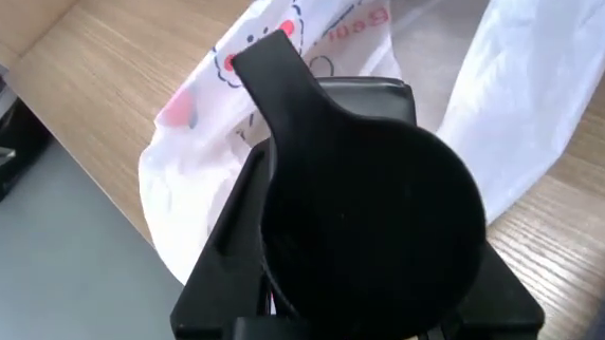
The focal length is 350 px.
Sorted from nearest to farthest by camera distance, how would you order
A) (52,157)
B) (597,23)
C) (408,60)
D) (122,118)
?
(597,23)
(408,60)
(122,118)
(52,157)

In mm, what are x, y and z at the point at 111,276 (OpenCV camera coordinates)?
(-614, 342, 1101)

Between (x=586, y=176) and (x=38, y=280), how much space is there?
149.3cm

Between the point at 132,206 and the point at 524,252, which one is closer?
the point at 524,252

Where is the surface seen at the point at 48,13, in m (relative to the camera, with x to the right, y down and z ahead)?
(-0.338, -0.209, 0.450)

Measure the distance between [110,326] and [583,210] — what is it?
3.918 ft

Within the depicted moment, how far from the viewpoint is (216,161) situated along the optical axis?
0.765 feet

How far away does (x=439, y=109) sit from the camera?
0.23m

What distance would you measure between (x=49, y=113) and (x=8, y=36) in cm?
15.8

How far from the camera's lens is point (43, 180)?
54.75 inches

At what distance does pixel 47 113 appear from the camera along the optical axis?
0.38 metres

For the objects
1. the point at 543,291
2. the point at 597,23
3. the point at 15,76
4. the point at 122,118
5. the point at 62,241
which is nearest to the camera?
the point at 597,23

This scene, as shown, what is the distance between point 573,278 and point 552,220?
0.103 feet

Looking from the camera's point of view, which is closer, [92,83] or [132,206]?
[132,206]

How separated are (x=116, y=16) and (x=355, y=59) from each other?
0.33 m

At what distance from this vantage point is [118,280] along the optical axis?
108.8cm

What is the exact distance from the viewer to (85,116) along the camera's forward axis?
0.35 metres

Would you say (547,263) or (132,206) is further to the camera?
(132,206)

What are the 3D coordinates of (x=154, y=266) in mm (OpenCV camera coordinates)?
(-463, 303, 1078)

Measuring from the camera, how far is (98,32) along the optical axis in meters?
0.42

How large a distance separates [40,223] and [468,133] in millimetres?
1572

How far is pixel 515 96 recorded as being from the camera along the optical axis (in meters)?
0.16

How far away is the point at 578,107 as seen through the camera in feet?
0.48
